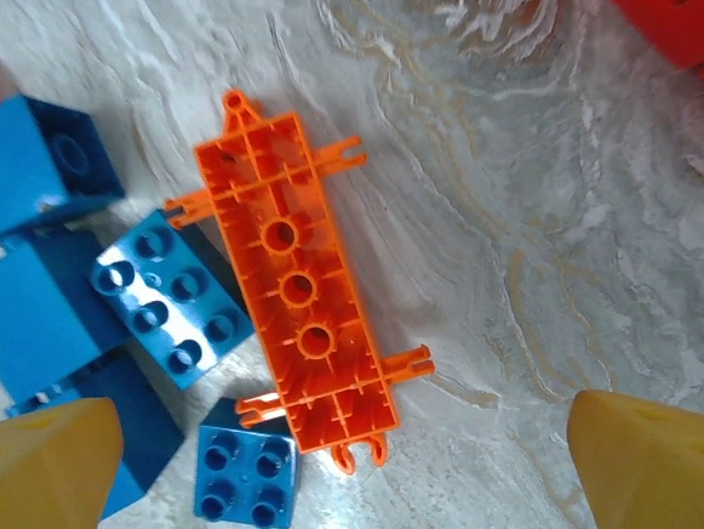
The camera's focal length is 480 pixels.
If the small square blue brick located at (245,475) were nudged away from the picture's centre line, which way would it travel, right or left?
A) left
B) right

A

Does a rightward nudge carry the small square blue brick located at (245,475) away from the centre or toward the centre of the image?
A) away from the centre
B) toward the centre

B

